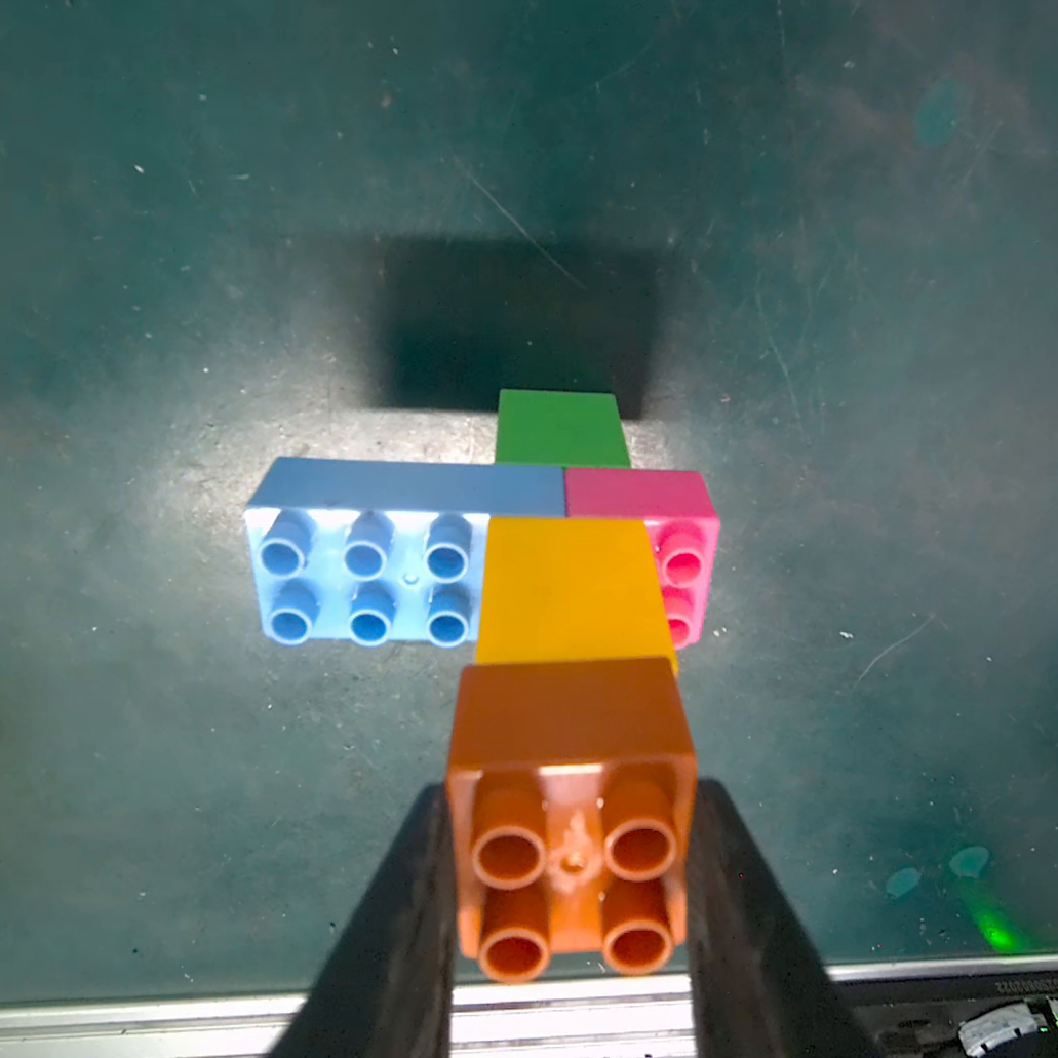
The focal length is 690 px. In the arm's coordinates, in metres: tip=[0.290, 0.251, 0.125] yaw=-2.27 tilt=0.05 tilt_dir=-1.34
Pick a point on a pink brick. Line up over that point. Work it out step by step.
Pink brick: pixel (664, 499)
Going straight down, the gripper lands at: (553, 830)
Gap right in the picture ≈ 0.023 m
Gap up in the picture ≈ 0.017 m
Picture right, in the arm's axes = (cos(yaw), sin(yaw)) = (cos(-2.27), sin(-2.27)) = (-0.644, -0.765)
Picture up, in the arm's axes = (-sin(yaw), cos(yaw)) = (0.765, -0.644)
Move = gap right × picture right + gap up × picture up = 0.023 × (-0.644, -0.765) + 0.017 × (0.765, -0.644) = (-0.002, -0.029) m
Goal = tip + move = (0.290, 0.251) + (-0.002, -0.029) = (0.288, 0.222) m
Distance to move = √((-0.002)² + (-0.029)²) = 0.029 m
Already lined up (within 0.02 m)? 0.029 ≥ 0.02, so no
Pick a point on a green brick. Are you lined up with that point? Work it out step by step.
Green brick: pixel (554, 430)
Going straight down, the gripper lands at: (553, 830)
Gap right in the picture ≈ 0.003 m
Gap up in the picture ≈ 0.018 m
Picture right, in the arm's axes = (cos(yaw), sin(yaw)) = (cos(-2.27), sin(-2.27)) = (-0.644, -0.765)
Picture up, in the arm's axes = (-sin(yaw), cos(yaw)) = (0.765, -0.644)
Move = gap right × picture right + gap up × picture up = 0.003 × (-0.644, -0.765) + 0.018 × (0.765, -0.644) = (0.012, -0.014) m
Goal = tip + move = (0.290, 0.251) + (0.012, -0.014) = (0.302, 0.237) m
Distance to move = √(0.012² + (-0.014)²) = 0.018 m
Lined up (within 0.02 m)? 0.018 < 0.02, so yes
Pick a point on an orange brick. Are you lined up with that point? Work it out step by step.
Orange brick: pixel (569, 742)
Going straight down, the gripper lands at: (553, 830)
Gap right in the picture ≈ 0.002 m
Gap up in the picture ≈ 0.016 m
Picture right, in the arm's axes = (cos(yaw), sin(yaw)) = (cos(-2.27), sin(-2.27)) = (-0.644, -0.765)
Picture up, in the arm's axes = (-sin(yaw), cos(yaw)) = (0.765, -0.644)
Move = gap right × picture right + gap up × picture up = 0.002 × (-0.644, -0.765) + 0.016 × (0.765, -0.644) = (0.011, -0.012) m
Goal = tip + move = (0.290, 0.251) + (0.011, -0.012) = (0.301, 0.239) m
Distance to move = √(0.011² + (-0.012)²) = 0.016 m
Lined up (within 0.02 m)? 0.016 < 0.02, so yes
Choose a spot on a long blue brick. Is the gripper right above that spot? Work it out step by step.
Long blue brick: pixel (369, 537)
Going straight down, the gripper lands at: (553, 830)
Gap right in the picture ≈ -0.034 m
Gap up in the picture ≈ 0.013 m
Picture right, in the arm's axes = (cos(yaw), sin(yaw)) = (cos(-2.27), sin(-2.27)) = (-0.644, -0.765)
Picture up, in the arm's axes = (-sin(yaw), cos(yaw)) = (0.765, -0.644)
Move = gap right × picture right + gap up × picture up = -0.034 × (-0.644, -0.765) + 0.013 × (0.765, -0.644) = (0.032, 0.018) m
Goal = tip + move = (0.290, 0.251) + (0.032, 0.018) = (0.322, 0.269) m
Distance to move = √(0.032² + 0.018²) = 0.037 m
Lined up (within 0.02 m)? 0.037 ≥ 0.02, so no
